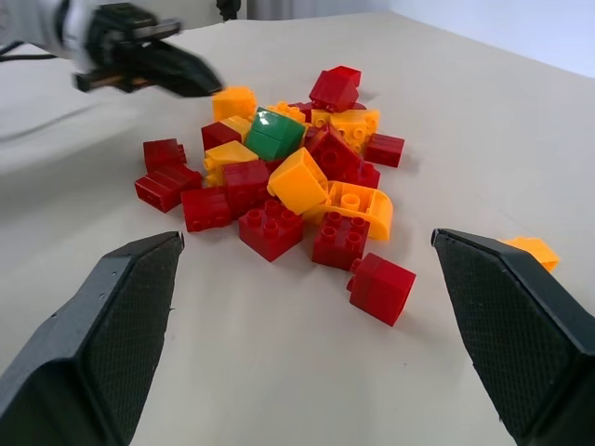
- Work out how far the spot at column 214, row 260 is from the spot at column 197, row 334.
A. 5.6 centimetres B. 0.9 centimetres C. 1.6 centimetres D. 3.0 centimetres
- A
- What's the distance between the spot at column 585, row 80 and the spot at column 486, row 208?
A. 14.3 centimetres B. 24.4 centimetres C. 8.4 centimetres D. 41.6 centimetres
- D
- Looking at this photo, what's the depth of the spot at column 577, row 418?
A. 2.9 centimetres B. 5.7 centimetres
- B
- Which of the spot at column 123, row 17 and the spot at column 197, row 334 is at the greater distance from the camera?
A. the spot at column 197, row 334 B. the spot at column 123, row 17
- B
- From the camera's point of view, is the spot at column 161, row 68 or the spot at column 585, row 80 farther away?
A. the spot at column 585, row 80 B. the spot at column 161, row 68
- A
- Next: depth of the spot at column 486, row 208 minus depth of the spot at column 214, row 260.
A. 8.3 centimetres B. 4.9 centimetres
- B
